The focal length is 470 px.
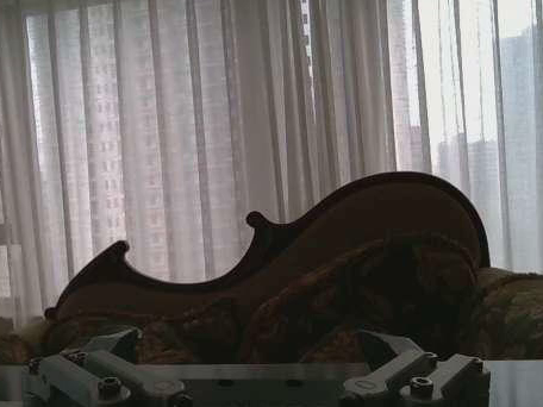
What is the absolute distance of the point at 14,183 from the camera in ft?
8.055

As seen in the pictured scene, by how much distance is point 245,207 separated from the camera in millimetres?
2346

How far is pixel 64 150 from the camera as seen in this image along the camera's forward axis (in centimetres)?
242.8

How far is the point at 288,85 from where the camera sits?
2359mm

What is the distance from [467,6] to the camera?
2324mm

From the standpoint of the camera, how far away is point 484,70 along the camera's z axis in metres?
2.307

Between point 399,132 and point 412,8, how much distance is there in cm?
59.0

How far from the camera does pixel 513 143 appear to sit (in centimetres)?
228.2

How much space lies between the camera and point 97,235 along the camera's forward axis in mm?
2404

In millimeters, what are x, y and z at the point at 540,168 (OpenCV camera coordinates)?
(1225, -157, 2267)

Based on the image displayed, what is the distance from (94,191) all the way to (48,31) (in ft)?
2.953

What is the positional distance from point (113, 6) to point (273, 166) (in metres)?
1.188

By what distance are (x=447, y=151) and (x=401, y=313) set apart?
1163 mm

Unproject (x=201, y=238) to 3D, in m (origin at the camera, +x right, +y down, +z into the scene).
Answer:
(-0.358, 0.180, 2.365)

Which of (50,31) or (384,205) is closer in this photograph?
(384,205)

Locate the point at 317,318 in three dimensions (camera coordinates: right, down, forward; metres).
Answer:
(0.139, 0.354, 1.433)

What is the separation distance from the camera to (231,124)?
2.368 m

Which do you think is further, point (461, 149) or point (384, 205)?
point (461, 149)

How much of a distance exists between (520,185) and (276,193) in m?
1.127

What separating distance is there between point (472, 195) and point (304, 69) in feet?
3.290

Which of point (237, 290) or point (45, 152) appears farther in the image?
point (45, 152)
